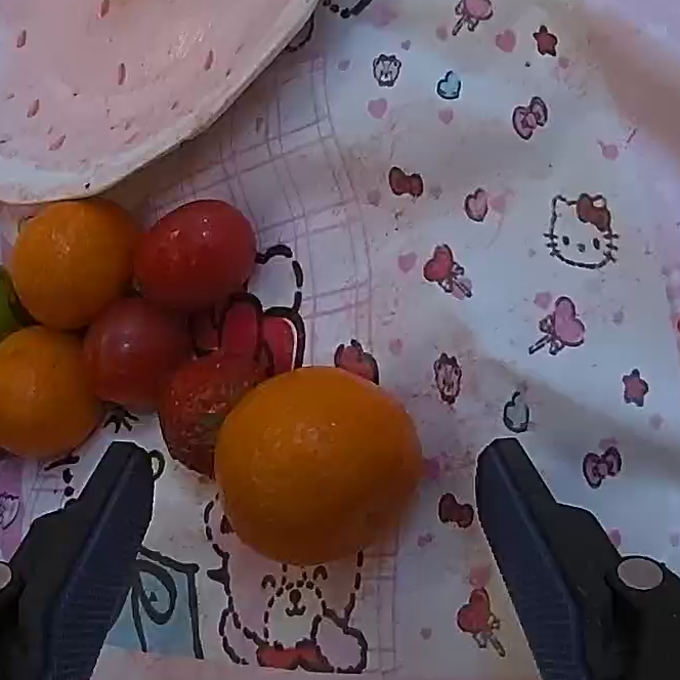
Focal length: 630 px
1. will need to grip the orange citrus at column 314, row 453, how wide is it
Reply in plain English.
About 41 mm across.
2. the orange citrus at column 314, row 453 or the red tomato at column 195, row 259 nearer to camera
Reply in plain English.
The orange citrus is in front.
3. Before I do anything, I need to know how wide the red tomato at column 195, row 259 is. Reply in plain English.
Around 35 mm, I'd say.
